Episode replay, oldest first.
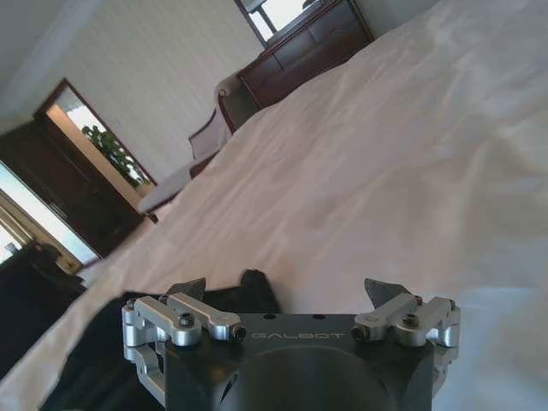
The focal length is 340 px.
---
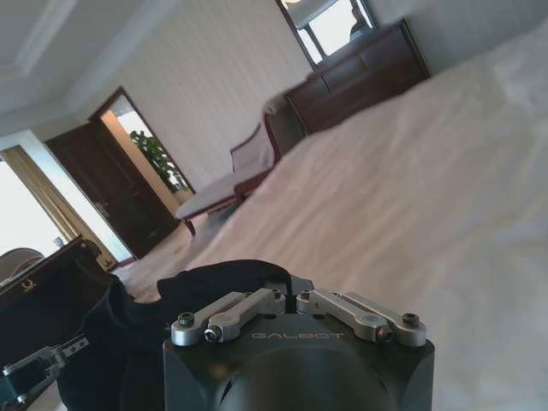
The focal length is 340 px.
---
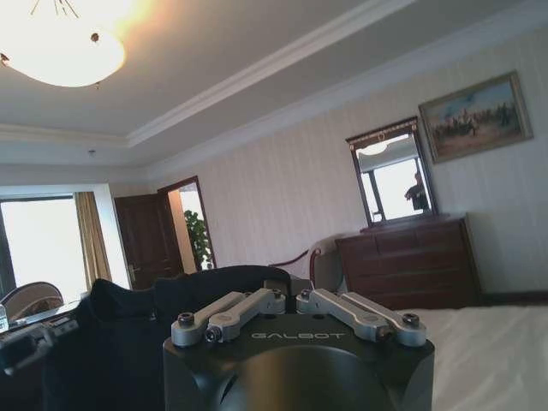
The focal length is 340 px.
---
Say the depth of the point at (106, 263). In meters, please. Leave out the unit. 4.945
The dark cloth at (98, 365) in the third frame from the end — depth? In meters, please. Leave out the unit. 0.398
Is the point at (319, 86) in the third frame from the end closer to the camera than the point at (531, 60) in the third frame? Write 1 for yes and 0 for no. 1
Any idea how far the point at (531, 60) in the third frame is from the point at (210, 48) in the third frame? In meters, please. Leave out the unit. 2.637
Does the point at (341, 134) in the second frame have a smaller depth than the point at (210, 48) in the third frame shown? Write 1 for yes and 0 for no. 1
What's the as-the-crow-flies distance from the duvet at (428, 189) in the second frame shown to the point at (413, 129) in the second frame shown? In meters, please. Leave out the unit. 0.401
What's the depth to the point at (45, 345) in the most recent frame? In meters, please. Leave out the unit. 0.387
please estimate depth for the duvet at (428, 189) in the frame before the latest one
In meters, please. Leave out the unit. 0.574
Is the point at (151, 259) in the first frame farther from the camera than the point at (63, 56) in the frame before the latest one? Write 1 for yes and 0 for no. 0
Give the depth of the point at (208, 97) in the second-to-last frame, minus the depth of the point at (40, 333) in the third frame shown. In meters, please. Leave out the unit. 3.575
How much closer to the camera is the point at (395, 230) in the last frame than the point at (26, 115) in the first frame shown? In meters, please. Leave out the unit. 1.505
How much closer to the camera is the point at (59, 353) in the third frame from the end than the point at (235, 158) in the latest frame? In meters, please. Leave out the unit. 3.980
